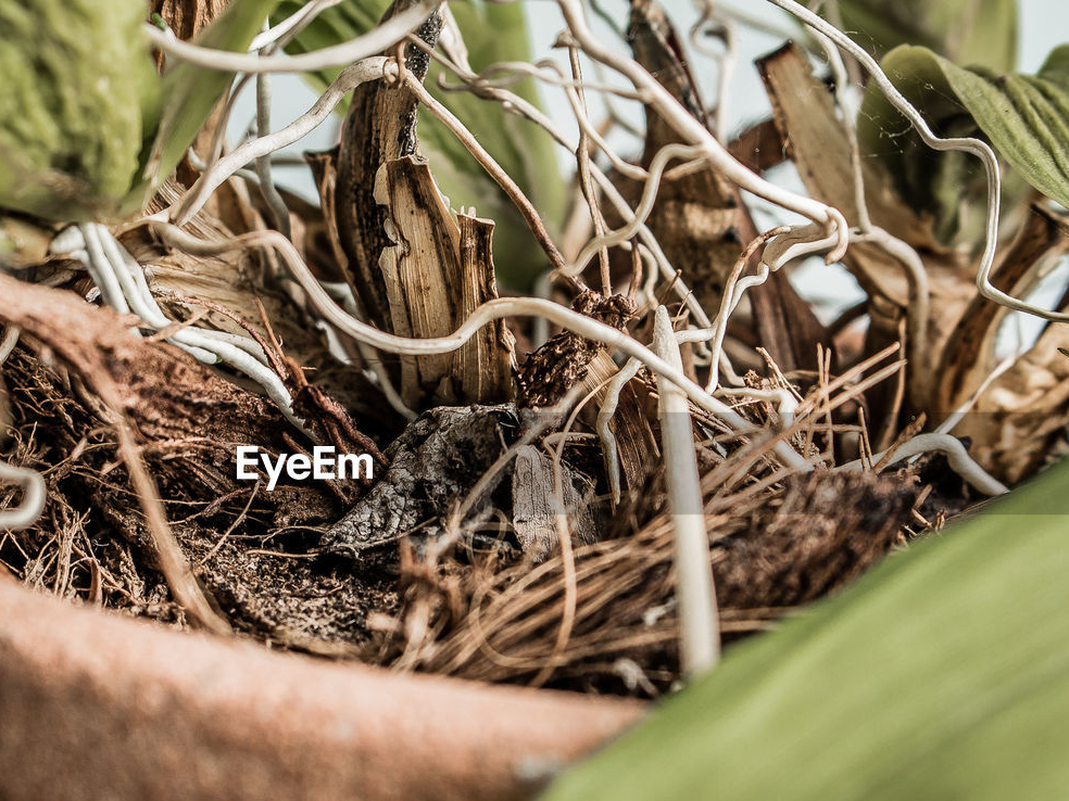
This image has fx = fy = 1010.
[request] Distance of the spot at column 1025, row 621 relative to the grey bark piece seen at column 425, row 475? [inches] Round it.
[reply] approx 4 inches
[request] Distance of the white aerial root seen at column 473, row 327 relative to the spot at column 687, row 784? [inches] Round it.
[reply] approx 3 inches
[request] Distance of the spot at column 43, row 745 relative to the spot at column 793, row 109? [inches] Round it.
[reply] approx 8 inches
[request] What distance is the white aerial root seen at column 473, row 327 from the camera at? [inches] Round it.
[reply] It's roughly 6 inches from the lens.
